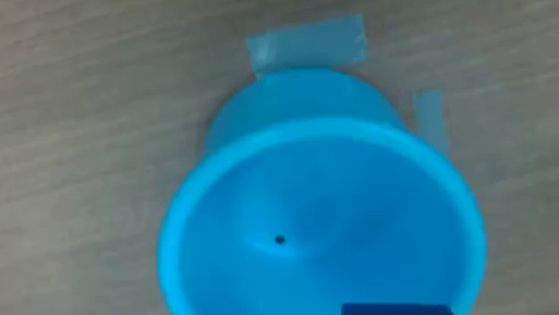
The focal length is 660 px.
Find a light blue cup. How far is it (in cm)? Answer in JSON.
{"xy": [314, 206], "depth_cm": 27.4}
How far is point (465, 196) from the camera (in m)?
0.19
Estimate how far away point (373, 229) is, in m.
0.27
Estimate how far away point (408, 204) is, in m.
0.26
